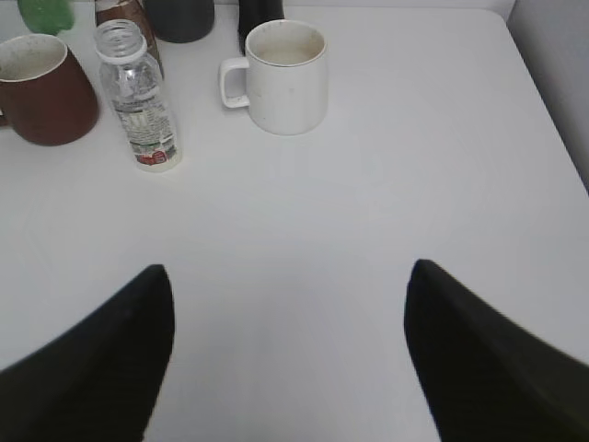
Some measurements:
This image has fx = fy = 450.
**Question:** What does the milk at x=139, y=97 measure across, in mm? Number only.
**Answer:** 43

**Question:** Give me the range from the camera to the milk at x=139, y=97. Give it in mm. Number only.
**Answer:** 386

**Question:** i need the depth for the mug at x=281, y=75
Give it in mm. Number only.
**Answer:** 427

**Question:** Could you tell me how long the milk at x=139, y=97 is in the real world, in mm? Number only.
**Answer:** 136

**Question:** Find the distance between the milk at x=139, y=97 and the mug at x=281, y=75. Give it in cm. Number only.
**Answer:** 13.0

